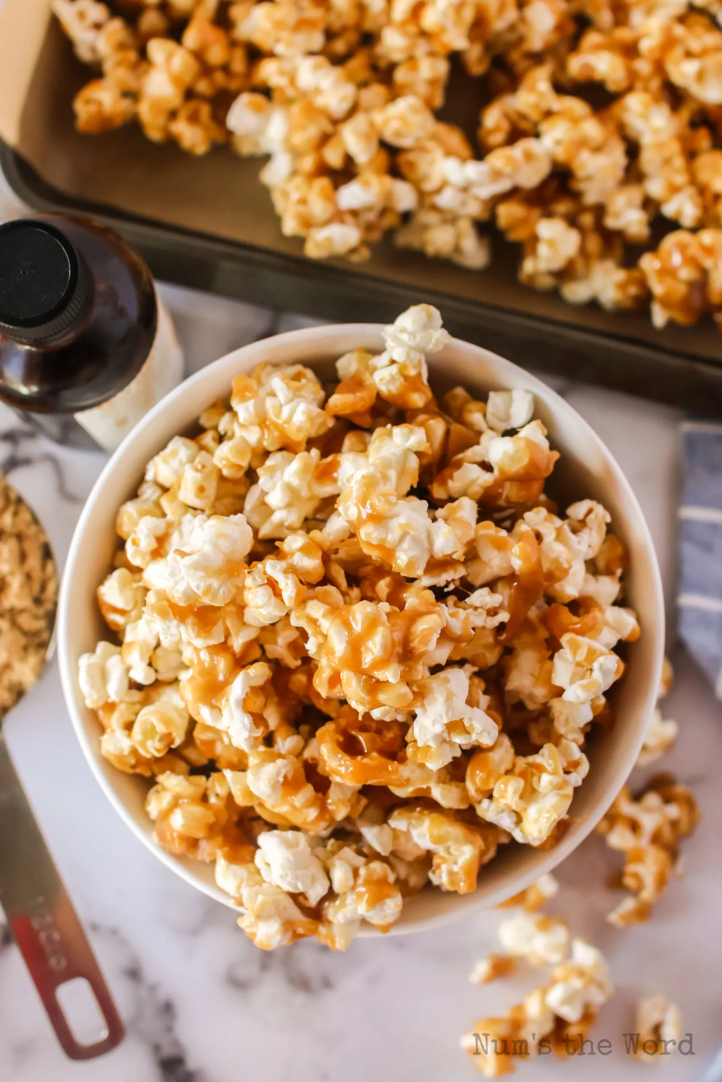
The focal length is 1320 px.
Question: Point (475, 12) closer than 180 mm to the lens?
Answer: no

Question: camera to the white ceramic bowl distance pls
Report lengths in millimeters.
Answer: 352 mm

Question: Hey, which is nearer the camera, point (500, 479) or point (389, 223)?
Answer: point (500, 479)

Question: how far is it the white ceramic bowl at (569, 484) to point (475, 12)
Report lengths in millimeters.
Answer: 145 mm

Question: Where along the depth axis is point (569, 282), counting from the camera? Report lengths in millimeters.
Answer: 400 mm

